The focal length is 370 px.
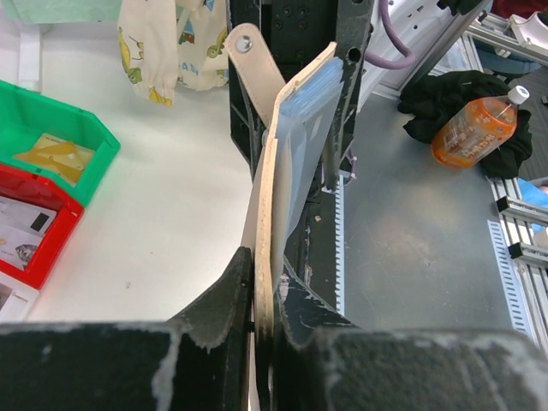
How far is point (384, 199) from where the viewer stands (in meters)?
0.720

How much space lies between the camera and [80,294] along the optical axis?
46.9 cm

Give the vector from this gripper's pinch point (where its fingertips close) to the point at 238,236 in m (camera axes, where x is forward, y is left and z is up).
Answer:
(0.432, 0.050, -0.030)

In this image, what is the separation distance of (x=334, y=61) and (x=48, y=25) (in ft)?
2.302

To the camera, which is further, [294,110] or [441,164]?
[441,164]

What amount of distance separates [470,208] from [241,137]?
689 millimetres

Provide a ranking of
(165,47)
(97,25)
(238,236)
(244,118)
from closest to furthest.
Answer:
(244,118) → (165,47) → (238,236) → (97,25)

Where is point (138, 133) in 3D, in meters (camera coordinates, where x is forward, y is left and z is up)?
(0.614, 0.227, 0.121)

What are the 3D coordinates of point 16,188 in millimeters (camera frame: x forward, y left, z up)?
(466, 332, 22)

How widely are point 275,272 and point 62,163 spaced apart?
1.768 feet

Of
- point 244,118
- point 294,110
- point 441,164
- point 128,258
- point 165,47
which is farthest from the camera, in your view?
point 441,164

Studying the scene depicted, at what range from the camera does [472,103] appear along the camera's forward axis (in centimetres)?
74.3

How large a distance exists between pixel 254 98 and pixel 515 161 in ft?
2.844

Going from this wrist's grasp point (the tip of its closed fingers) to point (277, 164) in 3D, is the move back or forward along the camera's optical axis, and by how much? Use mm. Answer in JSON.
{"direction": "back", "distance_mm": 23}

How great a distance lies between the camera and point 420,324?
611mm

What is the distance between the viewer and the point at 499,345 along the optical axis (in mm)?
34

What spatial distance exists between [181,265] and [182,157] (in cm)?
18.8

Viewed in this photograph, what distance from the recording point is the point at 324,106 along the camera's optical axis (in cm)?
15.7

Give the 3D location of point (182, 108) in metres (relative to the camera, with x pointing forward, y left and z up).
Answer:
(0.671, 0.166, 0.177)

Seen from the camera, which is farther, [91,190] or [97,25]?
[97,25]

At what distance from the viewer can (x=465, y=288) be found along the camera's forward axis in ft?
2.225

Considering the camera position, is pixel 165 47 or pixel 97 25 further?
pixel 97 25

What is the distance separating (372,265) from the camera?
2.088ft

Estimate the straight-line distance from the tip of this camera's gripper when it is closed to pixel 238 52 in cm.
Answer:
12.0

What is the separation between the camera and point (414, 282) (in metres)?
0.649

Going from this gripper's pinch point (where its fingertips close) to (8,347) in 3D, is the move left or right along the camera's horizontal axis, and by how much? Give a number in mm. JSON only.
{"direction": "left", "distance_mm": 18}

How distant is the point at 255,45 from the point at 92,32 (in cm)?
63.6
